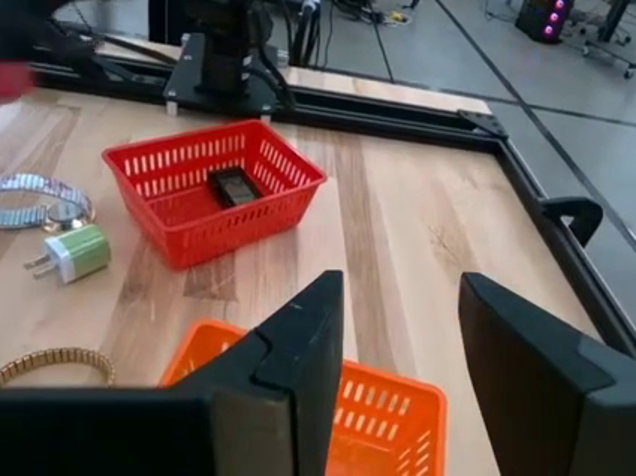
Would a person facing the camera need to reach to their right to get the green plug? Yes
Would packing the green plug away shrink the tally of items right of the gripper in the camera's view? No
